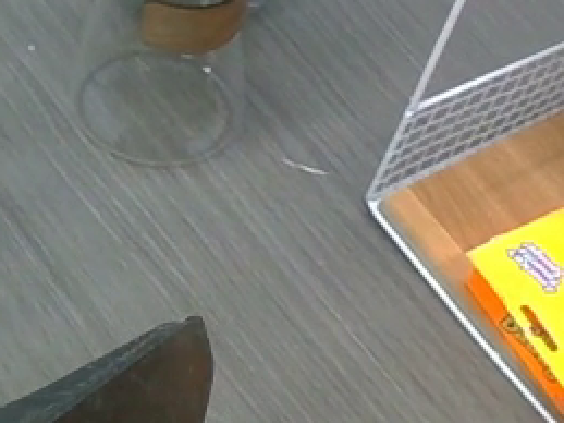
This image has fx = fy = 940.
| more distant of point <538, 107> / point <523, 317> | point <538, 107> |
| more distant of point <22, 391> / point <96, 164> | point <96, 164> |
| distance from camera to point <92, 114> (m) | 0.525 |
